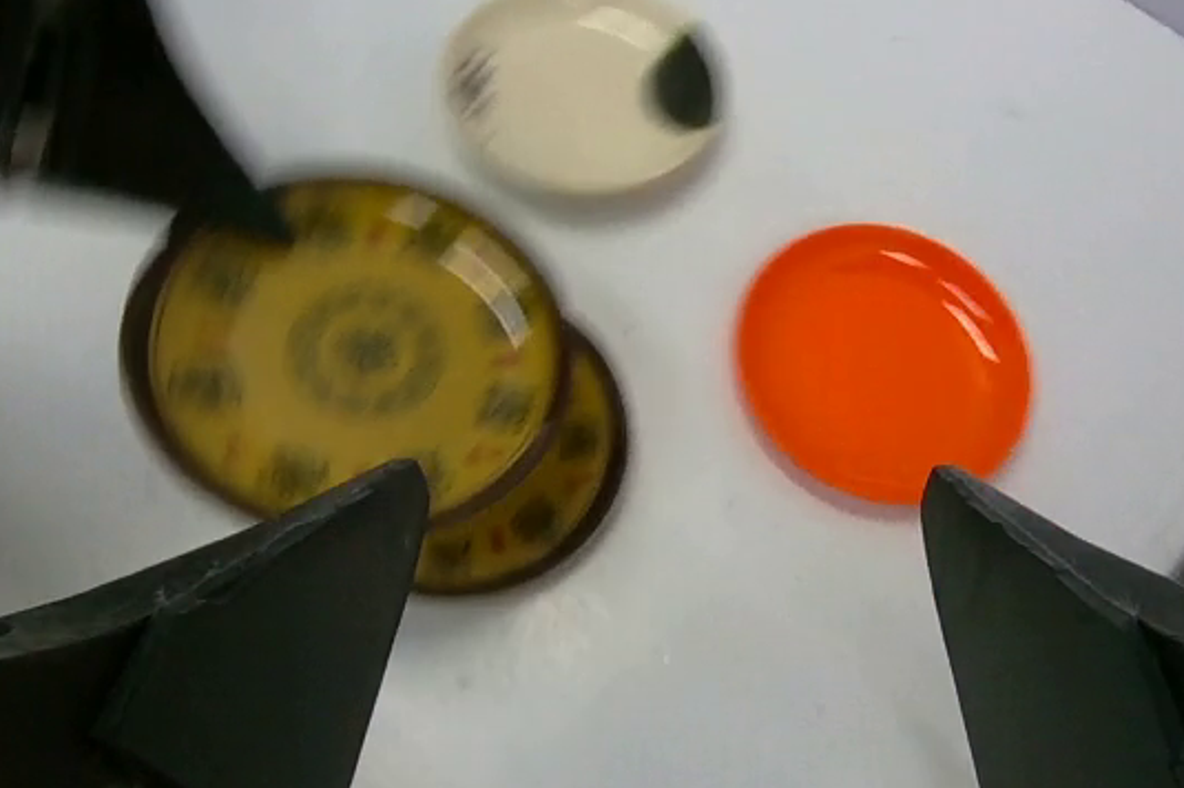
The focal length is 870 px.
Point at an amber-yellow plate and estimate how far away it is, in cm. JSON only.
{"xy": [401, 335], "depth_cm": 33.7}
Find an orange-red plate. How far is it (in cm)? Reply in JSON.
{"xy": [884, 357], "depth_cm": 44.4}
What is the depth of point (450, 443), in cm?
32.6
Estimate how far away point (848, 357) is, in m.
0.442
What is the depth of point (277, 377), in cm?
32.0
